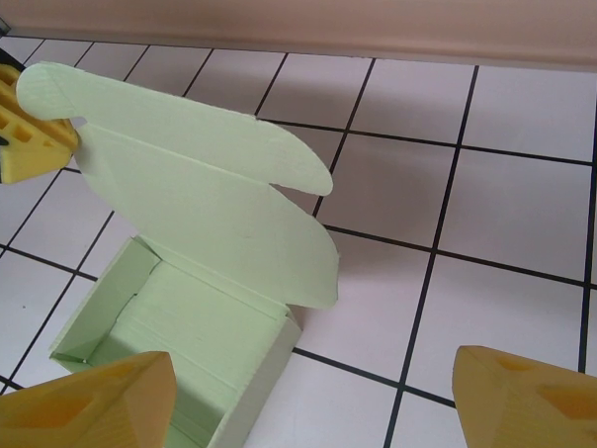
At what distance from the camera does the paper box at <184, 320> appear, in mm? A rough figure will do. Use a full sentence. The camera's distance to the paper box at <184, 320> comes out to 312 millimeters.
Say whether pixel <158, 227> is located less than 100 millimeters from the camera that shot this. Write 1 for yes and 0 for no. 0
Which one is more in the foreground, pixel <23, 362> or pixel <564, 259>? Use a full sentence. When pixel <23, 362> and pixel <564, 259> are compared by distance to the camera, the closer is pixel <564, 259>.
Could you estimate how far pixel <559, 65> is from the camera, in mm? A rough figure will do. Use a full sentence. The depth of pixel <559, 65> is 341 millimeters.
Could you estimate how far pixel <252, 221> is from the camera, in mm? A rough figure will do. Use a full sentence. The camera sees pixel <252, 221> at a depth of 212 millimeters.
